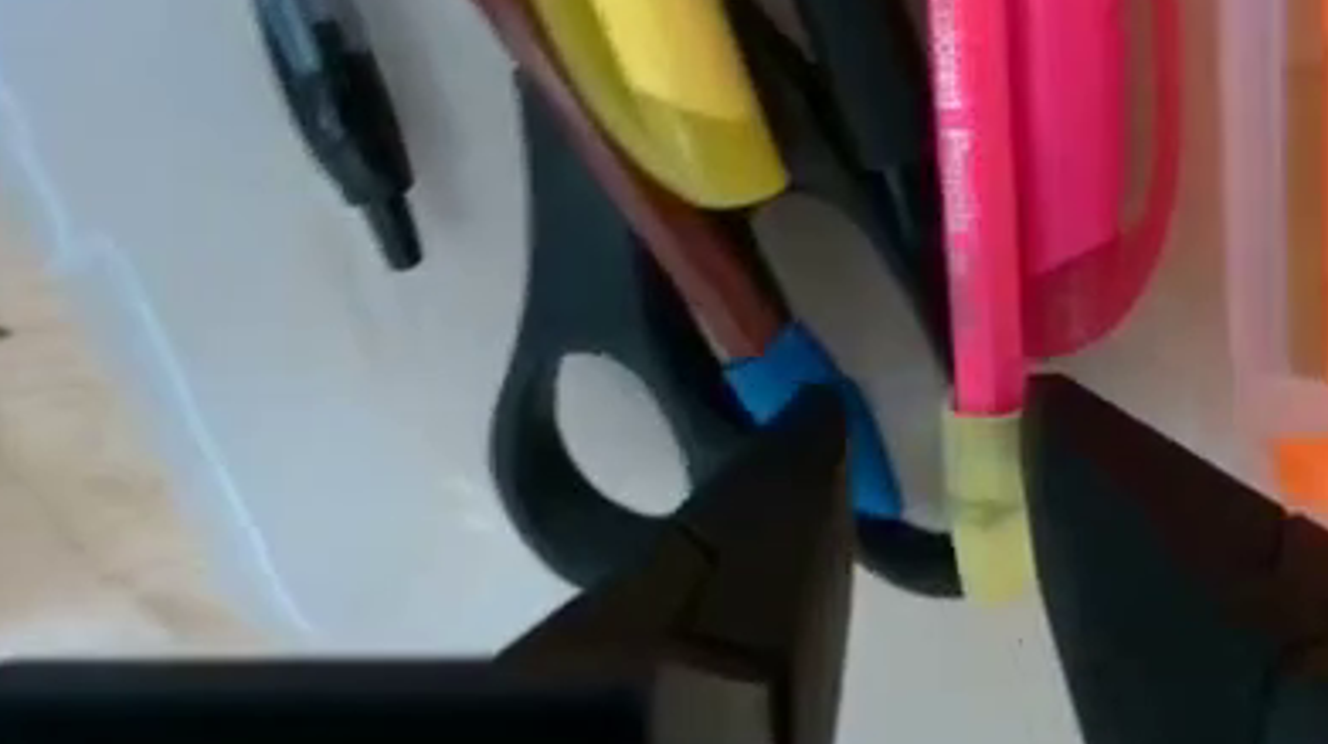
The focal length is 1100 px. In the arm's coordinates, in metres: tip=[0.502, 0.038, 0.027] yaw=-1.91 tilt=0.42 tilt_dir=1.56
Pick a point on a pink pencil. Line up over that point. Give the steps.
Pink pencil: pixel (956, 42)
Where the gripper would land: (940, 390)
Gap right in the picture ≈ 0.002 m
Gap up in the picture ≈ 0.041 m
Picture right, in the arm's axes = (cos(yaw), sin(yaw)) = (cos(-1.91), sin(-1.91)) = (-0.333, -0.943)
Picture up, in the arm's axes = (-sin(yaw), cos(yaw)) = (0.943, -0.333)
Move = gap right * picture right + gap up * picture up = 0.002 * (-0.333, -0.943) + 0.041 * (0.943, -0.333) = (0.038, -0.016) m
Target = tip + move = (0.502, 0.038) + (0.038, -0.016) = (0.540, 0.022) m
Length of the move = sqrt(0.038^2 + (-0.016)^2) = 0.041 m
Lined up before moving (within 0.02 m)? 0.041 >= 0.02, so no
